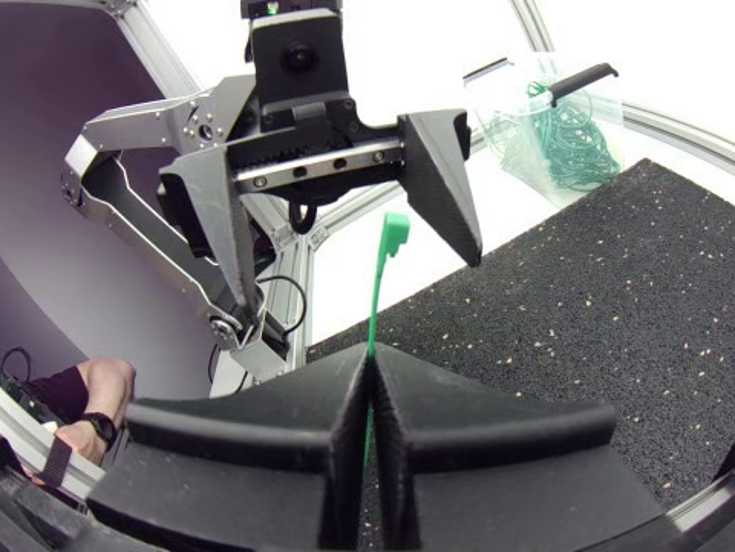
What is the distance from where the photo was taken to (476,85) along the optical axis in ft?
1.776

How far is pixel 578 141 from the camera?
0.376 m

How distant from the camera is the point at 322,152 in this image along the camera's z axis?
0.164 m

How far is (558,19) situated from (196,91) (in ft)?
2.527

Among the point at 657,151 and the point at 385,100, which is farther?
the point at 385,100

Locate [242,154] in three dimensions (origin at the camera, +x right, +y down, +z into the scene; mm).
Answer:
(-62, -59, 156)

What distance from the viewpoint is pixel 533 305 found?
1.112 feet

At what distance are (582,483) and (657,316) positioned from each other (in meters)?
0.316

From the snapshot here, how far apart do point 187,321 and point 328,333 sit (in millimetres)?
1419

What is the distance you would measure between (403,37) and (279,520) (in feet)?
2.547

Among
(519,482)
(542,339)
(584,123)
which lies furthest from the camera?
(584,123)

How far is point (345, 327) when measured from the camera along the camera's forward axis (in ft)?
1.664

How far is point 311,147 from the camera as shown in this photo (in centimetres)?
16.1

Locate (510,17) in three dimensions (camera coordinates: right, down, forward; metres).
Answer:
(0.323, -0.579, 0.577)

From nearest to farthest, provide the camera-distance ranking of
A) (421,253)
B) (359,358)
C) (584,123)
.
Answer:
(359,358) → (584,123) → (421,253)

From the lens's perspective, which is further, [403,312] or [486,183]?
[486,183]

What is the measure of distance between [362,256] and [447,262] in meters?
0.192

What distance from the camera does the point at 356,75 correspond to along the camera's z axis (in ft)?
2.098

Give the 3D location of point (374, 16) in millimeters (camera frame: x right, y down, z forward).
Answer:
(11, -531, 570)

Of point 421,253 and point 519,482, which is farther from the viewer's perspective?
point 421,253

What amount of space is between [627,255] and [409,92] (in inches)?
21.88

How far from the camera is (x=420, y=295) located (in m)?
0.454

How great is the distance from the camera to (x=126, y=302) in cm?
129.6
